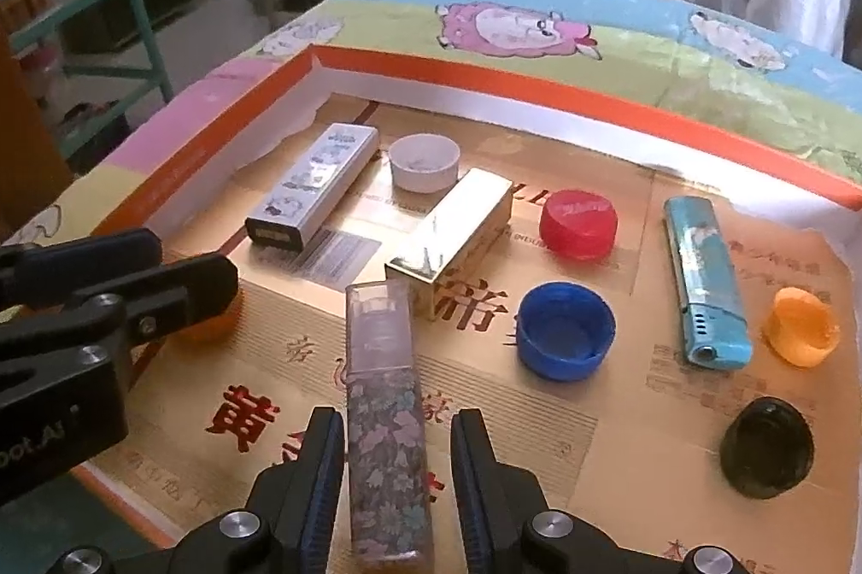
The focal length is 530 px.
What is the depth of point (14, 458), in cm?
6.7
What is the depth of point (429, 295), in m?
0.17
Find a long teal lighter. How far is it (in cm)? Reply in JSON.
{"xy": [707, 285], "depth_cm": 16.0}
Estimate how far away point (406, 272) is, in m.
0.16
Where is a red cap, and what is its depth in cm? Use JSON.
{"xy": [579, 224], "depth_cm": 18.5}
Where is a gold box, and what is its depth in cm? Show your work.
Location: (451, 239)
Edge pixels: (426, 215), (477, 260)
Apparent size = sqrt((477 - 426)^2 + (260 - 215)^2) = 68 px
Real size ≈ 2.3 cm
Depth = focal length * real size / apparent size = 530 * 2.3 / 68 = 17.9 cm
